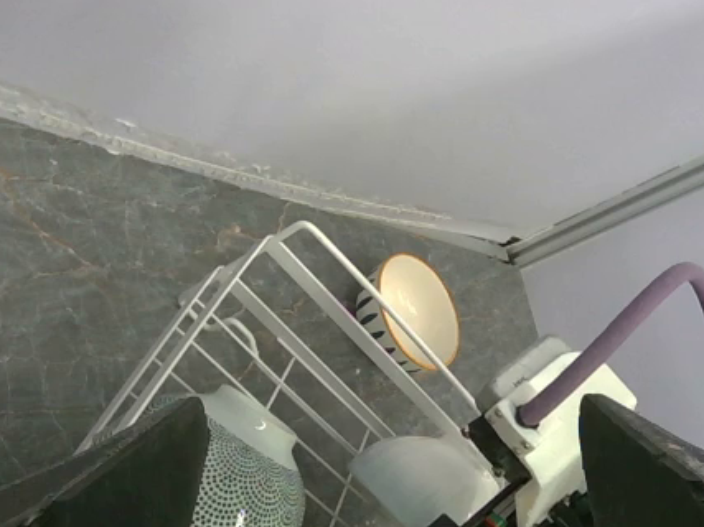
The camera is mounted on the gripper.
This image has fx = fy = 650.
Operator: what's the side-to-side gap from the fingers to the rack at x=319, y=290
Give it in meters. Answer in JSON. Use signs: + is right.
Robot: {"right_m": -0.048}
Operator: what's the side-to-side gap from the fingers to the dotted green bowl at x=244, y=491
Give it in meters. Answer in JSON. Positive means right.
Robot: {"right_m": -0.067}
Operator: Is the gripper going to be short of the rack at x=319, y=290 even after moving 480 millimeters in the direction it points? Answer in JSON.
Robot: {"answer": false}
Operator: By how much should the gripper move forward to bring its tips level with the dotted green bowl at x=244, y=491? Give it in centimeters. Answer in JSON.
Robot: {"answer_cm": 4.6}
